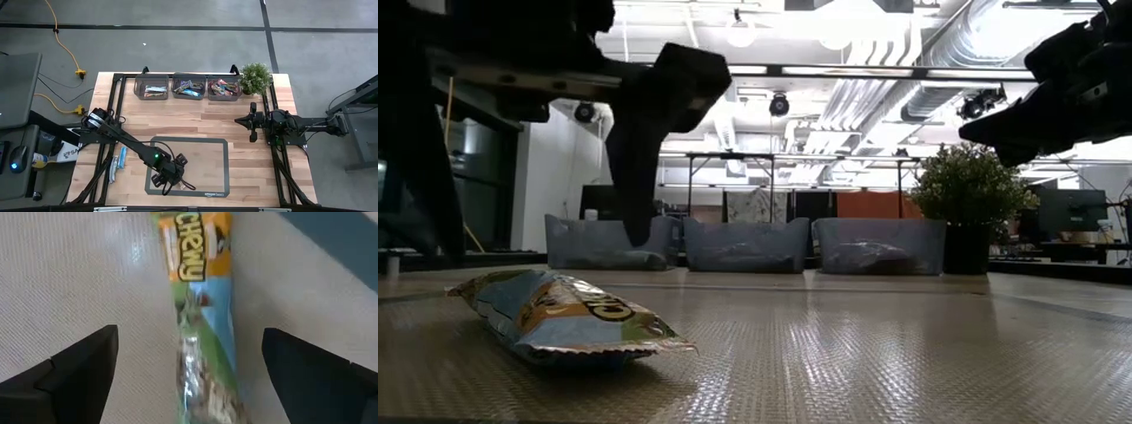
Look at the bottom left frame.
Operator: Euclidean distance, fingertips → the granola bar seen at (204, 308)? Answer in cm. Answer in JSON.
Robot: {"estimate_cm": 2.0}
